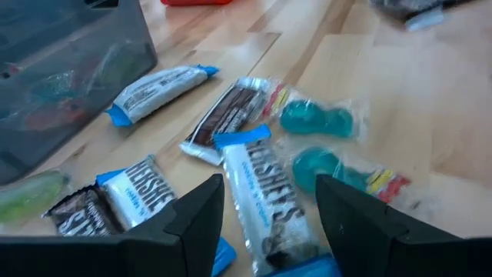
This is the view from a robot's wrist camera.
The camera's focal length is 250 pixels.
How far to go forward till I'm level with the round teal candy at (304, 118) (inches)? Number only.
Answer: 1.9
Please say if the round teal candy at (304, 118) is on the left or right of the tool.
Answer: right
